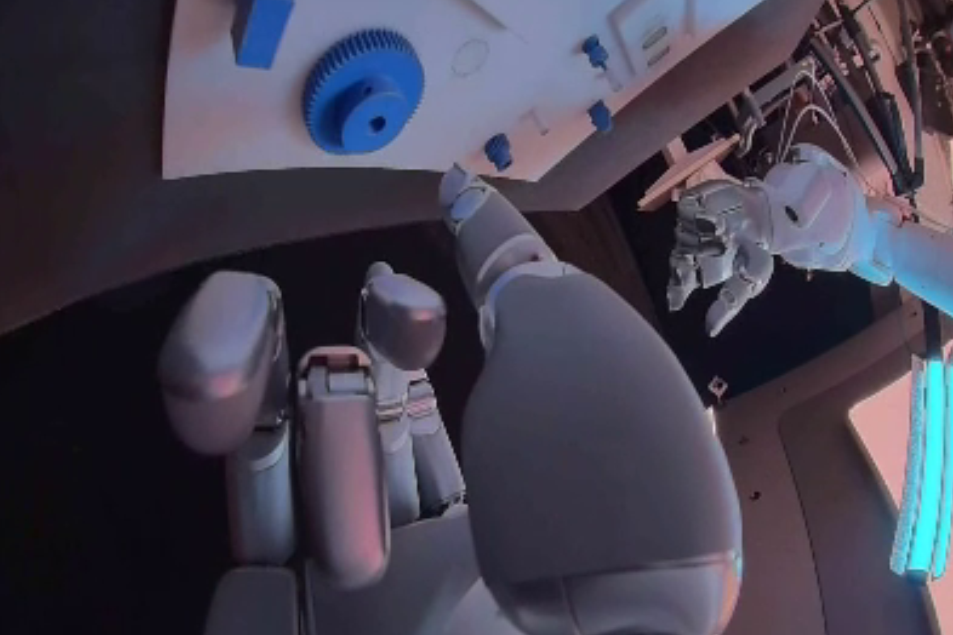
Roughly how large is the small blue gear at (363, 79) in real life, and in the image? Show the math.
Real span ≈ 4.5 cm
Opposite edges: (363, 32), (363, 151)
Span in pixels = 151 − 32 = 119 px
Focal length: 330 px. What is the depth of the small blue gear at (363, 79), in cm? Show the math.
Depth = focal length × real span / span in pixels = 330 × 4.5 / 119 = 12.5 cm
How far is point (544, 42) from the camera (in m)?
0.174
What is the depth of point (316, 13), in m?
0.092
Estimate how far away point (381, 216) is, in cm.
29.2
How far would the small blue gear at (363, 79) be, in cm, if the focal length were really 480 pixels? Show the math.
Depth = focal length × real span / span in pixels = 480 × 4.5 / 119 = 18.2 cm
